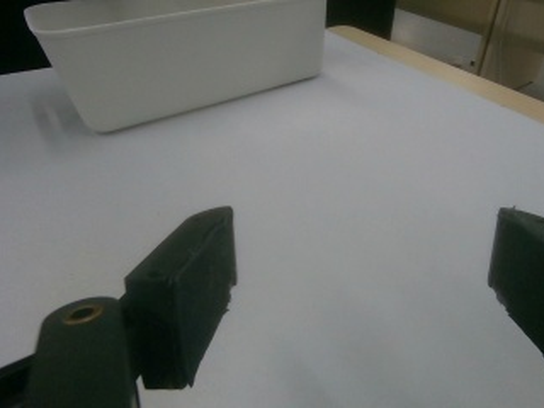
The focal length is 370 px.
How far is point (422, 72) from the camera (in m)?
0.47
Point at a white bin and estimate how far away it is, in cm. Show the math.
Pixel: (182, 51)
Endpoints: (51, 66), (320, 66)
Apparent span = 320 - 51 = 269 px
Actual span ≈ 25.8 cm
Depth = focal length · actual span / apparent span = 370 · 25.8 / 269 = 35.5 cm
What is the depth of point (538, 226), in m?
0.09
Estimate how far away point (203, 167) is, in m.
0.31
